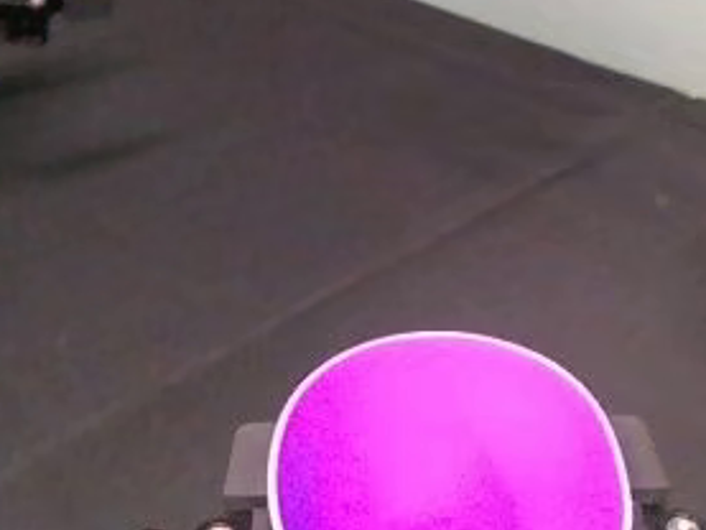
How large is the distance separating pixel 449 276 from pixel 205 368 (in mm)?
93

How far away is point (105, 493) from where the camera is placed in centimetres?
28.3

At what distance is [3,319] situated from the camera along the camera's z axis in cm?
34.6

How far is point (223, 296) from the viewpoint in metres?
0.35

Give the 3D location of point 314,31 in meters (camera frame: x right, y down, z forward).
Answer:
(-0.022, -0.131, 0.556)

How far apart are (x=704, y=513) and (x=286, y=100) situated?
285 millimetres

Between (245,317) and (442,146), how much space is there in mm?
141

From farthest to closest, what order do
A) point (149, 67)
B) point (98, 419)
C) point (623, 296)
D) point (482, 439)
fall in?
point (149, 67), point (623, 296), point (98, 419), point (482, 439)

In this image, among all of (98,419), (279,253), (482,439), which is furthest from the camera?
(279,253)

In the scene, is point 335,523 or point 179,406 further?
point 179,406

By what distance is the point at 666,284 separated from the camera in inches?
13.89

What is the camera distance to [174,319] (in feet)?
1.13

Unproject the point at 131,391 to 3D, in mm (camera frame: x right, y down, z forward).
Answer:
(-68, 38, 316)

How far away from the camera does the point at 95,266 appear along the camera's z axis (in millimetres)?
370

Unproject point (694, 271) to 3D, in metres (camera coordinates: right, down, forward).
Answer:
(0.121, 0.002, 0.358)

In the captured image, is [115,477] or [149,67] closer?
[115,477]

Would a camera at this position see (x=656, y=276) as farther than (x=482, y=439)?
Yes

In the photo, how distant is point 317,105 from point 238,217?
4.14 inches

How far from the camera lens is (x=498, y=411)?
0.17 m

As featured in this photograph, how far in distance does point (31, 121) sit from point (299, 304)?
19.7 centimetres

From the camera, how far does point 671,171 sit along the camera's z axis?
0.41 metres

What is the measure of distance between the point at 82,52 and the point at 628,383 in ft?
1.18

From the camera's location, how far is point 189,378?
32.0 centimetres
